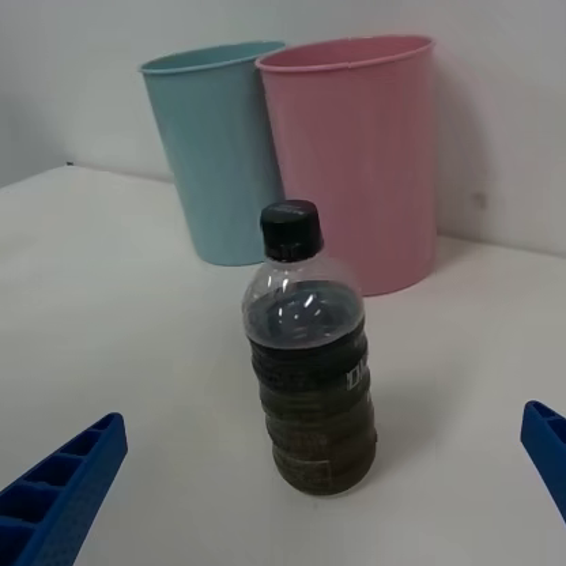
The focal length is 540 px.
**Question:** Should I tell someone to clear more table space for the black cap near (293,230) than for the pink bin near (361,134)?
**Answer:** no

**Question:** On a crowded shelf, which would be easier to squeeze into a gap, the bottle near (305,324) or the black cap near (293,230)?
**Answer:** the black cap

